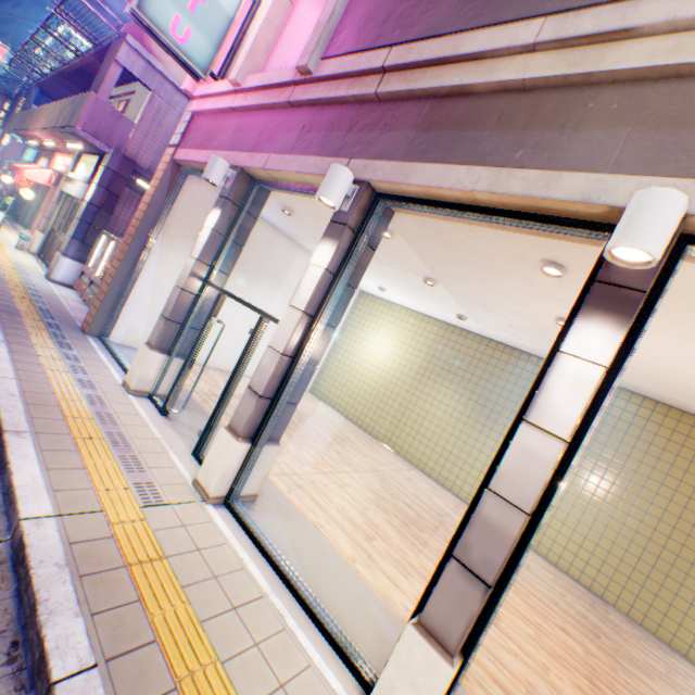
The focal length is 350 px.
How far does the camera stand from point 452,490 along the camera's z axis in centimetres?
966

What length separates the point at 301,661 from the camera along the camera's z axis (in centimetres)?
281

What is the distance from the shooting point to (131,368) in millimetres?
6059

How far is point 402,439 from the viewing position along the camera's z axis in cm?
1085

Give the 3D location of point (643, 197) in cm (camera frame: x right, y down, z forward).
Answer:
(182, -92, 214)

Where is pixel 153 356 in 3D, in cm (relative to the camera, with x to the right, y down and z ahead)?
(-330, 16, 591)

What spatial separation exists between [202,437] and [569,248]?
16.9 feet

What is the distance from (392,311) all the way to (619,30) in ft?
31.9

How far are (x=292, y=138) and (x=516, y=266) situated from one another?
3.72 meters

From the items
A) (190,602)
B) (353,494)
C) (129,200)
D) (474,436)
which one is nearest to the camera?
(190,602)

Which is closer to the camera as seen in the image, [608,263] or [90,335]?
[608,263]

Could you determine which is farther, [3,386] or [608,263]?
[3,386]

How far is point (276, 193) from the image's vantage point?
6.80 metres

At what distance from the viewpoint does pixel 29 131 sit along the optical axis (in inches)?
597

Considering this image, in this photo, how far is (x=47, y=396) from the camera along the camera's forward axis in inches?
182

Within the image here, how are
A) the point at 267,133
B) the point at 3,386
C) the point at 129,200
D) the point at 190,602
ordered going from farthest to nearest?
the point at 129,200 > the point at 267,133 > the point at 3,386 > the point at 190,602

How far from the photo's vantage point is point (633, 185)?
2518 mm

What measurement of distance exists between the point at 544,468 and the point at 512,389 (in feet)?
25.4

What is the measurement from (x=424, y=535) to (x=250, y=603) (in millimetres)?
3935

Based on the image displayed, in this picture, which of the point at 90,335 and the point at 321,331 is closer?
the point at 321,331

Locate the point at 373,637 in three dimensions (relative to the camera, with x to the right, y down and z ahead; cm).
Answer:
(25, 285, 340)

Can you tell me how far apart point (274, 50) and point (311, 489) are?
7661 mm

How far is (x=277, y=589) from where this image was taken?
3410 mm
